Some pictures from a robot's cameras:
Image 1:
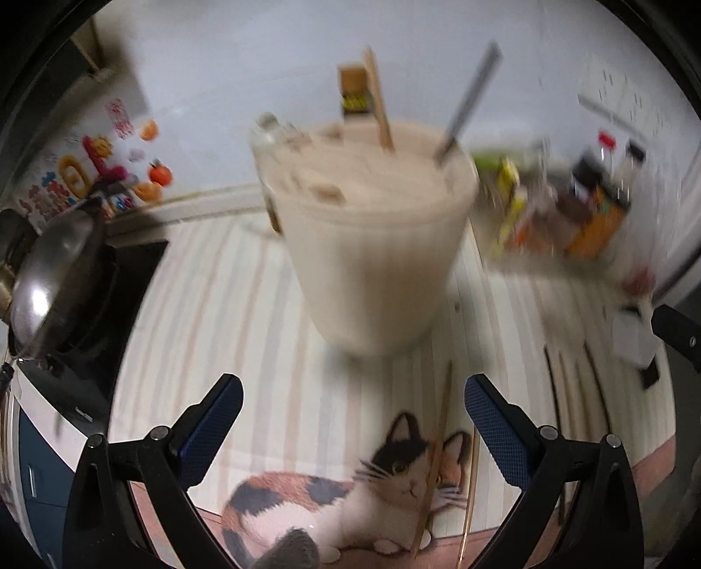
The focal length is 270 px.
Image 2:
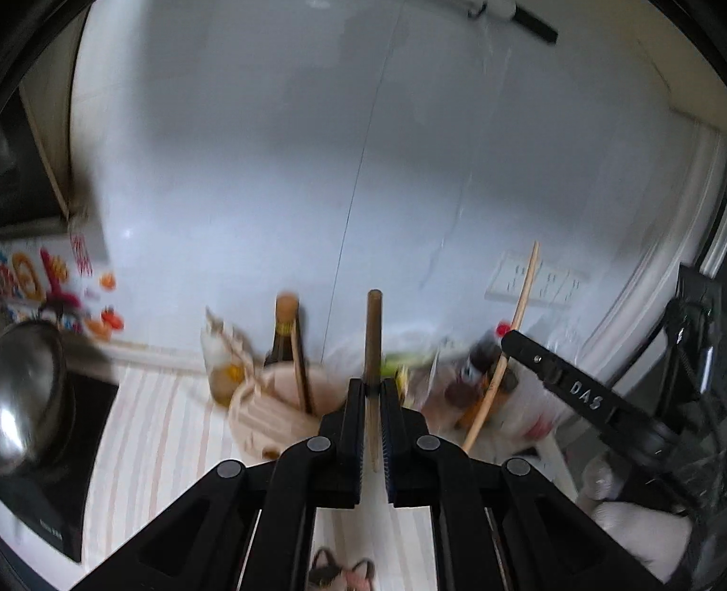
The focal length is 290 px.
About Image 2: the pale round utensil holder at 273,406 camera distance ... 29 centimeters.
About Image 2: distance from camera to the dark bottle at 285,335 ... 40 centimeters.
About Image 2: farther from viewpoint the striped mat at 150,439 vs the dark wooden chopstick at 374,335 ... The striped mat.
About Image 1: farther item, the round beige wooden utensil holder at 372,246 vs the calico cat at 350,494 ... The calico cat.
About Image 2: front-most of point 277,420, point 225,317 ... Point 277,420.
